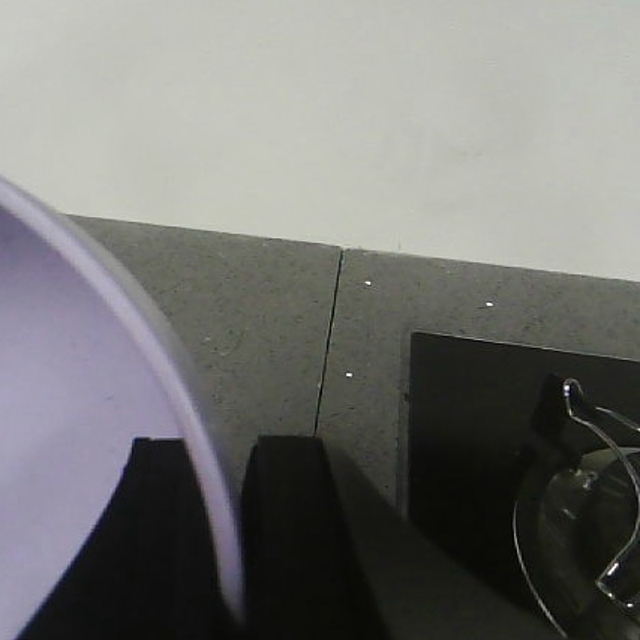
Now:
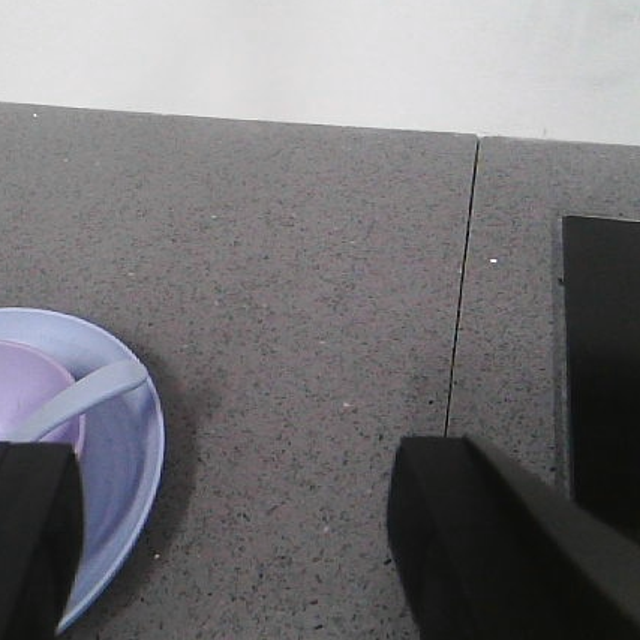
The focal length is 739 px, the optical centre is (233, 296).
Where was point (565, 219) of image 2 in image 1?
[413, 335]
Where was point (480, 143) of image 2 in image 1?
[343, 254]
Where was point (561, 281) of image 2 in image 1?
[406, 396]
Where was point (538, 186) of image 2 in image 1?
[392, 300]
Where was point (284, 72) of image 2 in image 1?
[164, 181]
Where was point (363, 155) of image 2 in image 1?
[237, 262]
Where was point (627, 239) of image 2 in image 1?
[465, 355]
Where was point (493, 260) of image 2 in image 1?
[349, 374]
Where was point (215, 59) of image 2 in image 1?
[98, 165]
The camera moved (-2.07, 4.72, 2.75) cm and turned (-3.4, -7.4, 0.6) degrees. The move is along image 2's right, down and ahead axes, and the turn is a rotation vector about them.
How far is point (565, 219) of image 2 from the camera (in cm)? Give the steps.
Same point in image 1: (413, 335)
Lens distortion: small
Without the rotation = (413, 335) rotated by (3.4, 7.4, -0.6) degrees = (518, 289)
Disparity in y = 289 - 219 = 70 px
Pixels from centre = 289 - 296 = -7 px
Depth = (focal length * move down - pixels from centre * move ahead) / disparity = (739 * 4.72 - (-7) * 2.75) / 70 = (3488.08 - (-19.25)) / 70 = 3507.33 / 70 = 50.1 cm
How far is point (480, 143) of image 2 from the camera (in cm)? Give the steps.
Same point in image 1: (343, 254)
Lens distortion: small
Without the rotation = (343, 254) rotated by (3.4, 7.4, -0.6) degrees = (443, 206)
Disparity in y = 206 - 143 = 63 px
Pixels from centre = 206 - 296 = -90 px
Depth = (focal length * move down - pixels from centre * move ahead) / disparity = (739 * 4.72 - (-90) * 2.75) / 63 = (3488.08 - (-247.5)) / 63 = 3735.58 / 63 = 59.3 cm
